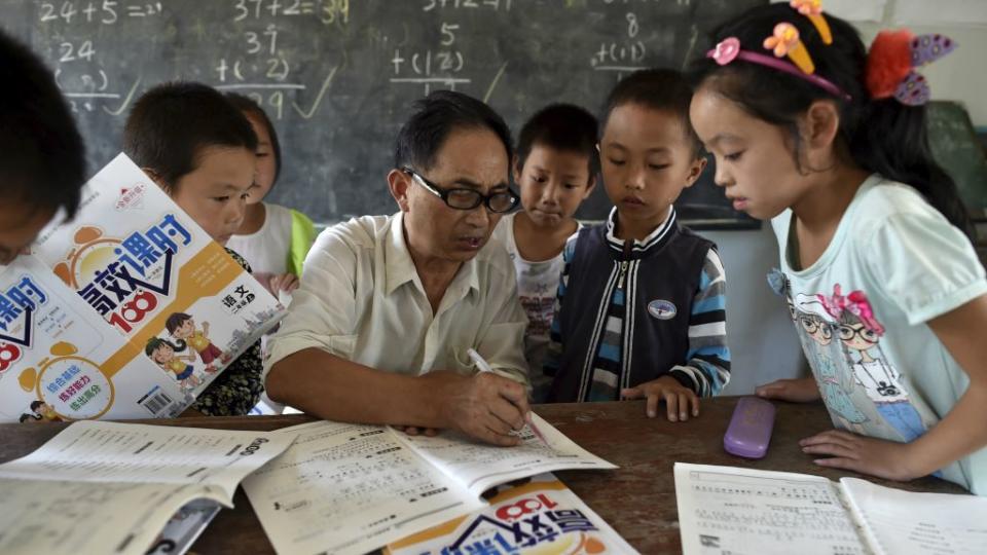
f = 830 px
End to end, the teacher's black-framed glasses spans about 0.15 m.
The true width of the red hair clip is 0.08 m.
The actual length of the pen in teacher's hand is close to 0.14 m.
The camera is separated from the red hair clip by 0.75 m.
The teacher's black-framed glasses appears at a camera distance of 1.03 m.
